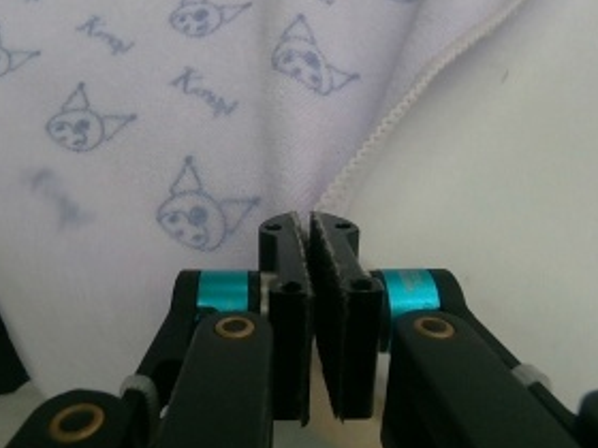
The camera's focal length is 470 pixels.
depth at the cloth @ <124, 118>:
139 mm.
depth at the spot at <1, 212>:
127 mm.
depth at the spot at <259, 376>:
59 mm.
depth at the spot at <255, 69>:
145 mm.
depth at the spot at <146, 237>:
122 mm.
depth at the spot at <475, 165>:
131 mm.
